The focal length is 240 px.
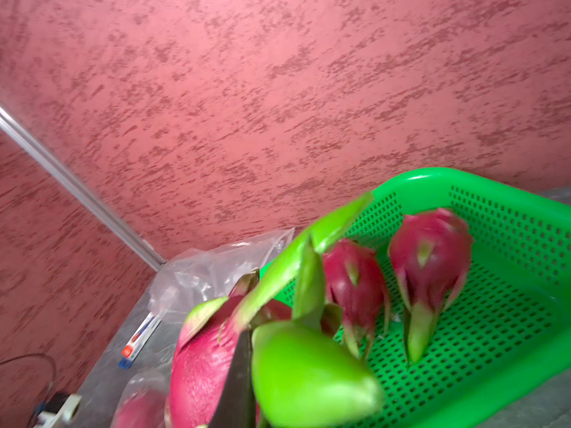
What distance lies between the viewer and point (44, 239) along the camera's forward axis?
61.1 centimetres

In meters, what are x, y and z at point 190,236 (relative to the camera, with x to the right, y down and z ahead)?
(-0.301, 0.064, 0.727)

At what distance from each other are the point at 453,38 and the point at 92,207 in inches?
36.69

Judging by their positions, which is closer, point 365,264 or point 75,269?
point 365,264

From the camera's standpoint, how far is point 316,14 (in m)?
0.306

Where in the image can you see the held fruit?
(206,370)

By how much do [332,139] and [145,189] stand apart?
0.519 metres

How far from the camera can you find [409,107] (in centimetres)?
35.4

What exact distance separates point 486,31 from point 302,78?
21.2 centimetres

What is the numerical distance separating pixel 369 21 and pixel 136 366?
0.751m

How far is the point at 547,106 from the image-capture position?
322 millimetres

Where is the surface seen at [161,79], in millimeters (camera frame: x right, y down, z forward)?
(-223, -225, 405)

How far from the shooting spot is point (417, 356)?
30.0 cm

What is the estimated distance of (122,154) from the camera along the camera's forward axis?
56.0 centimetres

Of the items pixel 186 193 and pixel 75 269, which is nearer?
pixel 186 193

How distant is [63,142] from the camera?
58.9 centimetres

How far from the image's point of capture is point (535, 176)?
37.7 centimetres

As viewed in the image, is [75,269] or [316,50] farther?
[75,269]
